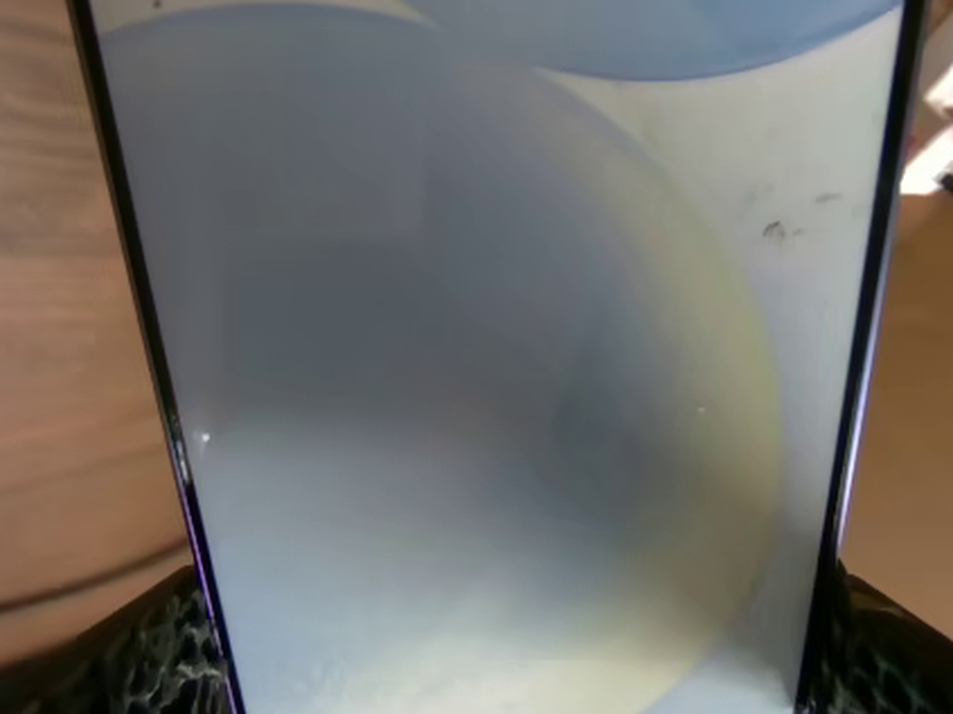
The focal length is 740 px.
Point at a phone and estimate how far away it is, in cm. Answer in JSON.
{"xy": [505, 165], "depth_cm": 6.8}
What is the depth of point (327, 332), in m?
0.07
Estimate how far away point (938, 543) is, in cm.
81.3
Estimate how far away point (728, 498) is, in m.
0.08
